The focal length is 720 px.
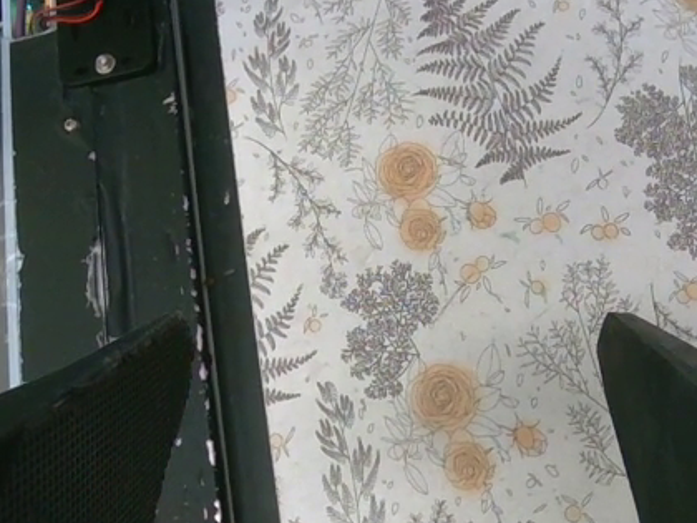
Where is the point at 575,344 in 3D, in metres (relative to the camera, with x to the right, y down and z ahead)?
(0.137, 0.050, 0.425)

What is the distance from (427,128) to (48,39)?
0.291m

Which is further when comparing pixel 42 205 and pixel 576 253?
pixel 42 205

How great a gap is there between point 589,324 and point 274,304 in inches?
7.73

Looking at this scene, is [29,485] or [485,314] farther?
[485,314]

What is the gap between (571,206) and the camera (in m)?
0.445

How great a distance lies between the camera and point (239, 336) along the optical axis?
466 millimetres

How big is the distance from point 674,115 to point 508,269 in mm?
150

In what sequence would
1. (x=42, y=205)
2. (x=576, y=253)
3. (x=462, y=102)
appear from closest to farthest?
(x=576, y=253) → (x=462, y=102) → (x=42, y=205)

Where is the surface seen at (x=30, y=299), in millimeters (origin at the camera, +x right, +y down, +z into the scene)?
(-208, 25, 490)

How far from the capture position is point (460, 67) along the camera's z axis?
48.2cm

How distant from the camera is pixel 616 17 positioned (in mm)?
471

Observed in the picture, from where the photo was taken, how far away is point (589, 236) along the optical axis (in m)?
0.438

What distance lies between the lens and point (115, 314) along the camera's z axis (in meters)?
0.479

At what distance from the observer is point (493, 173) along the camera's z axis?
460mm

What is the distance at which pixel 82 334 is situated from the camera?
1.566ft

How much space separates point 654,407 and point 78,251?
0.441 m

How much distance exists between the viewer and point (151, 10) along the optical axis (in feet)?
1.736

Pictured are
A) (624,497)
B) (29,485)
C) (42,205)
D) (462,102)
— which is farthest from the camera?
(42,205)

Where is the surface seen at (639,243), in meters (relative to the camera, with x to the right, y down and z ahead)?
(0.181, -0.011, 0.432)

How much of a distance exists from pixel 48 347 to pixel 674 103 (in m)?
0.436

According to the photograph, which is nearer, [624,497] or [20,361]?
[624,497]

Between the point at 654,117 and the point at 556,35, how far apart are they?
0.285 feet
